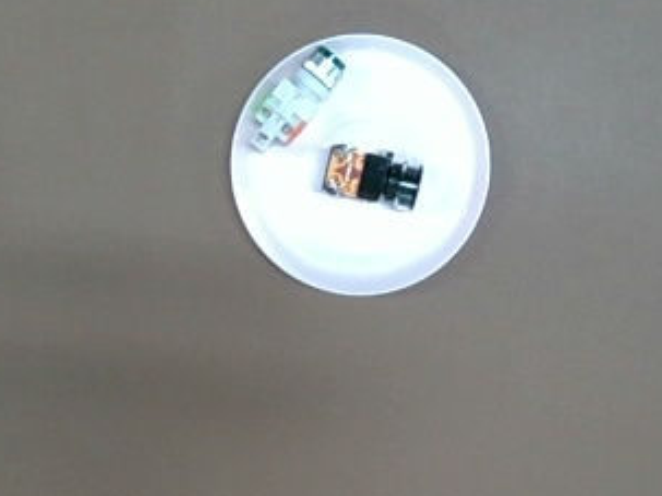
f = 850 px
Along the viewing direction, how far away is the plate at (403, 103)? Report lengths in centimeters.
60.9 cm

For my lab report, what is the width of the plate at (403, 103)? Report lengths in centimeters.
18.5 cm

